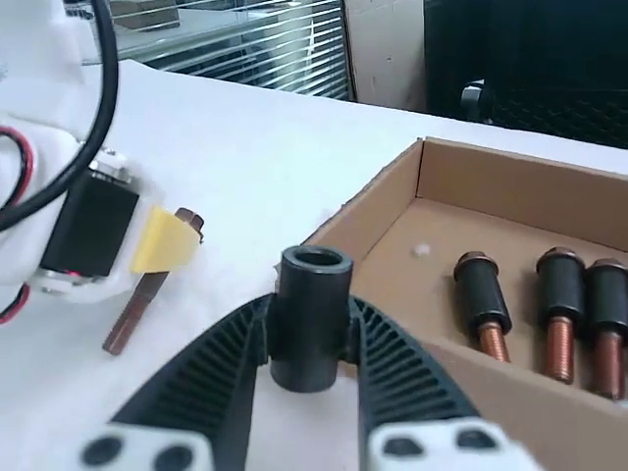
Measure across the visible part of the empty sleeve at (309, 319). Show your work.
Physical size ≈ 2.2 cm
Endpoints: (269, 315), (349, 323)
Size in pixels = √((349 − 269)² + (323 − 315)²) = 80 px
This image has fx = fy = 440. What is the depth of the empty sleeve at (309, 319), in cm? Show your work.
Distance = focal length × physical size / size in pixels = 440 × 2.2 / 80 = 12.1 cm
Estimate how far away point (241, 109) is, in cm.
48.3
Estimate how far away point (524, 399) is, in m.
0.135
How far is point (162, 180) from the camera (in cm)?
35.1
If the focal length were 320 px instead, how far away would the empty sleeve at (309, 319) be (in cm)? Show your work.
Distance = focal length × physical size / size in pixels = 320 × 2.2 / 80 = 8.8 cm
